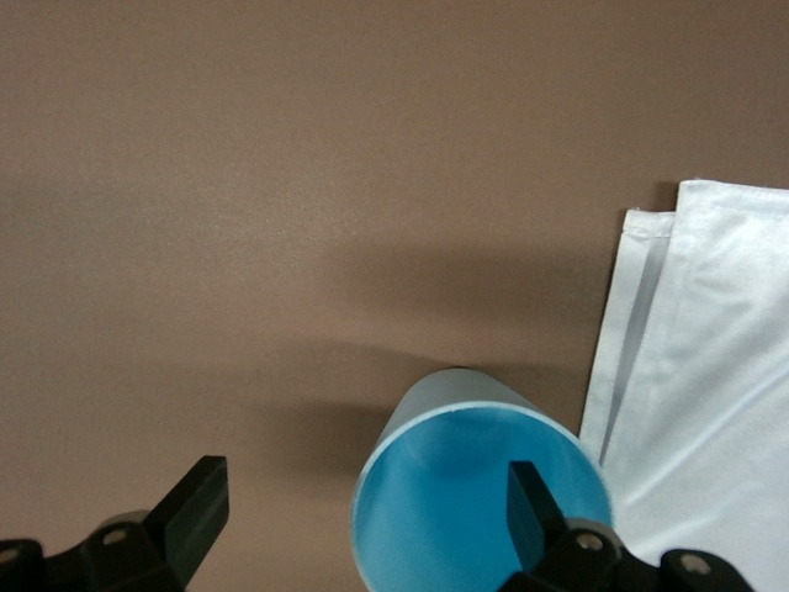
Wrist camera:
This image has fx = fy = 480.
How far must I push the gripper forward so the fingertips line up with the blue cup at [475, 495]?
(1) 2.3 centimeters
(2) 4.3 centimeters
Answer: (2)
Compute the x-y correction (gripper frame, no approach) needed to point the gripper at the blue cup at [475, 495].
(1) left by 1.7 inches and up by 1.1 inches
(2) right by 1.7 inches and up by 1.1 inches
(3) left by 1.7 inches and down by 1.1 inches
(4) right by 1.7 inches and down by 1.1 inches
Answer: (4)
